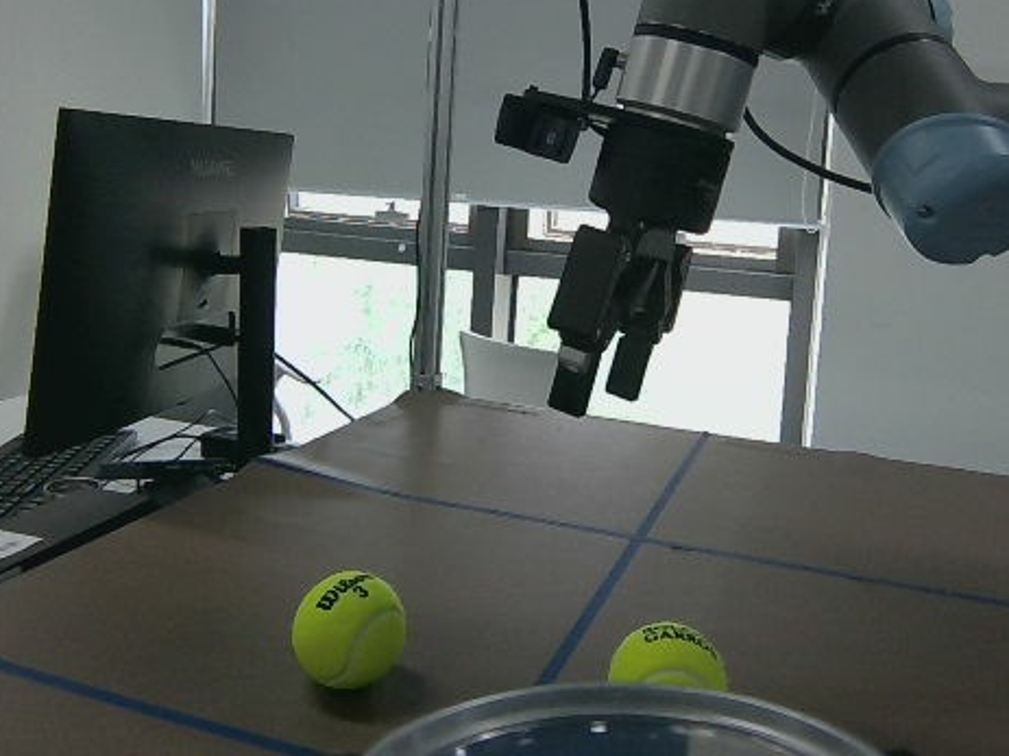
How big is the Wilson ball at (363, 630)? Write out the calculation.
True span ≈ 6.6 cm
Opposite edges: (293, 630), (404, 630)
Apparent span = 404 − 293 = 111 px
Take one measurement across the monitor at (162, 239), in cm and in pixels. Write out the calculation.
True span ≈ 31.2 cm
Opposite edges: (144, 417), (175, 120)
Apparent span = √((175 − 144)² + (417 − 120)²) = 299 px
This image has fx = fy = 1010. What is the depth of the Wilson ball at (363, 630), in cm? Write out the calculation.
Depth = focal length × true span / apparent span = 1010 × 6.6 / 111 = 60.1 cm
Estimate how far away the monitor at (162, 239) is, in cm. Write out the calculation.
Depth = focal length × true span / apparent span = 1010 × 31.2 / 299 = 105.4 cm
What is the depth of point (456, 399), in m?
1.33
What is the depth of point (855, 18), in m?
0.60
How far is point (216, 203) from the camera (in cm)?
117.1
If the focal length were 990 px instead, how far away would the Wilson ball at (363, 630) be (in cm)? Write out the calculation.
Depth = focal length × true span / apparent span = 990 × 6.6 / 111 = 58.9 cm
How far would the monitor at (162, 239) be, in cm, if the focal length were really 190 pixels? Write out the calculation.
Depth = focal length × true span / apparent span = 190 × 31.2 / 299 = 19.8 cm
